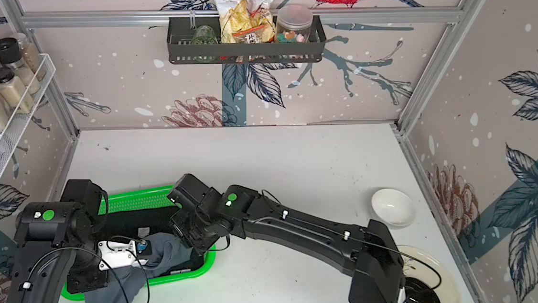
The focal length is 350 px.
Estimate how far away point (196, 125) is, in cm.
127.0
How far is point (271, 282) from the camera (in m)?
0.89
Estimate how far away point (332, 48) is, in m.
1.07
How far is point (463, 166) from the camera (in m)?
0.98
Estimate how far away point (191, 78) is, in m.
1.16
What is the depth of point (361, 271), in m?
0.46
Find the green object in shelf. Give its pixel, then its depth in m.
(204, 37), 0.962 m
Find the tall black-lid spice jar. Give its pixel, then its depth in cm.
(7, 50), 79.3 cm
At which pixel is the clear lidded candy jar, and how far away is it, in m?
(294, 21), 0.833 m
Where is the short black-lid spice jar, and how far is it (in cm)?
(9, 85), 76.7 cm
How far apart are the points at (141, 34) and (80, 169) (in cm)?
47.4
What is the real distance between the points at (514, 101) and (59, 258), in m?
0.99
